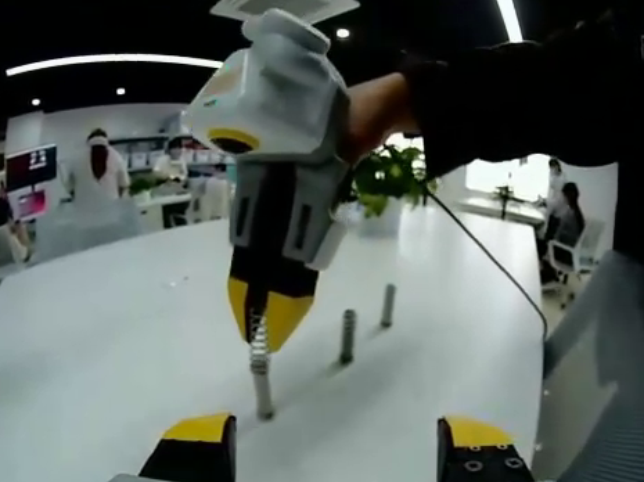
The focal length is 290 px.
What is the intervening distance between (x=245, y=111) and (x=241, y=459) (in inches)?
8.66

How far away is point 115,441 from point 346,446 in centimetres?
19.6

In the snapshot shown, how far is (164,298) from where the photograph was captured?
44.1 cm

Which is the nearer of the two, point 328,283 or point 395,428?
point 395,428

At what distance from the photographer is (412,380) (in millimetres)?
257

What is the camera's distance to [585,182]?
119.74 inches

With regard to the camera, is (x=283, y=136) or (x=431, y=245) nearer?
(x=283, y=136)

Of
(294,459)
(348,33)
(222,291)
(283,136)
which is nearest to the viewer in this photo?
(283,136)

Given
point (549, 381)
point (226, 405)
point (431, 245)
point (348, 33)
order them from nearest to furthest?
point (226, 405), point (549, 381), point (431, 245), point (348, 33)

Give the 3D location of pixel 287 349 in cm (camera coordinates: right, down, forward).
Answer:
(-4.1, 12.2, 31.4)

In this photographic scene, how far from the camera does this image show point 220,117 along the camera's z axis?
0.123 meters

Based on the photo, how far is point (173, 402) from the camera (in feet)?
0.705

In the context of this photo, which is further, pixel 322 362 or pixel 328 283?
pixel 328 283

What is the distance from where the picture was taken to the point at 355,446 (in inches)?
7.08

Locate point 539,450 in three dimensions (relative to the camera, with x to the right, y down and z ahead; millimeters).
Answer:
(211, 197, 169)

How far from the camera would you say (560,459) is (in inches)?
5.35

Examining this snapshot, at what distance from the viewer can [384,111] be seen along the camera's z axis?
188mm

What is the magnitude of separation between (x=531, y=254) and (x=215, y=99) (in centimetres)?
103.7

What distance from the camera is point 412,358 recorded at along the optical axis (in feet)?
0.969

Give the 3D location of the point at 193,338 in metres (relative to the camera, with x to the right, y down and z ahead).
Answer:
(-0.163, 0.116, 0.326)

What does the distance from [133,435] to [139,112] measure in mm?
5399

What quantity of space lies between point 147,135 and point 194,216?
2605mm

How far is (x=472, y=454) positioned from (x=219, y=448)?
0.271 feet
